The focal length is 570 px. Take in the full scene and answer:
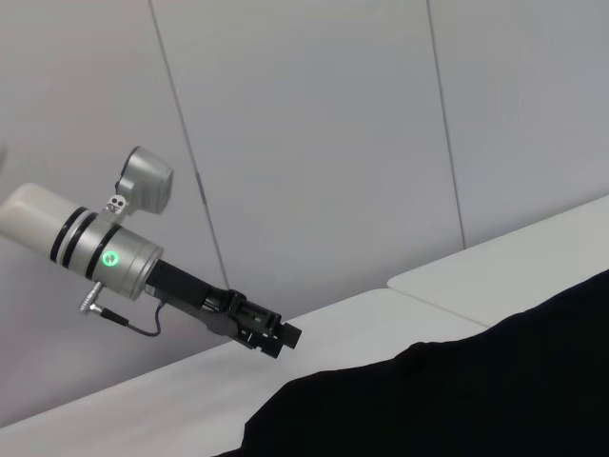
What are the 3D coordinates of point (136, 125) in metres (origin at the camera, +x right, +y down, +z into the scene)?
(-0.225, -0.136, 0.752)

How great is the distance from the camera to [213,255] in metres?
0.814

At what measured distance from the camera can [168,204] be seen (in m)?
0.781

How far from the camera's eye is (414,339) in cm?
65.9

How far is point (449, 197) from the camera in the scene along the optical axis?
934 millimetres

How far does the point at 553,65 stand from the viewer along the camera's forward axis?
3.136ft

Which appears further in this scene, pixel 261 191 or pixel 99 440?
pixel 261 191

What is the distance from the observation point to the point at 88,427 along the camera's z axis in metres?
0.636

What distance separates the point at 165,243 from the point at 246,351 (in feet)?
0.622

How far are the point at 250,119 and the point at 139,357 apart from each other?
36.0 centimetres

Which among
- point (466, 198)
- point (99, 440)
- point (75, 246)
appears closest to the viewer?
point (75, 246)

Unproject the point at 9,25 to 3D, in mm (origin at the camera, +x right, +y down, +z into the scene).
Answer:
(-354, -242, 685)

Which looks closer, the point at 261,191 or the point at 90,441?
the point at 90,441

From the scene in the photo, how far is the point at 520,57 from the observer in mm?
931

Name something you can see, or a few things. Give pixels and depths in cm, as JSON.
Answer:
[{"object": "grey panelled wall", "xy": [314, 144], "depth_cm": 83.7}]

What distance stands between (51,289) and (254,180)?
11.81 inches

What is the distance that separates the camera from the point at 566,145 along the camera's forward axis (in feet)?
3.264

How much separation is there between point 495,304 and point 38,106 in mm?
606
